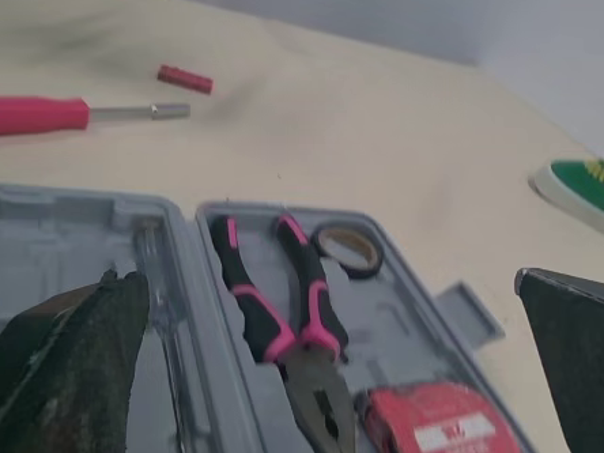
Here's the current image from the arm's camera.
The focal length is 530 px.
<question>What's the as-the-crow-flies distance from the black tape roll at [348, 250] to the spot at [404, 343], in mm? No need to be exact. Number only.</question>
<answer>73</answer>
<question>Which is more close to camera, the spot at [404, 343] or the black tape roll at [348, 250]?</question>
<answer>spot at [404, 343]</answer>
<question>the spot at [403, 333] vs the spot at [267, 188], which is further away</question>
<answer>spot at [267, 188]</answer>
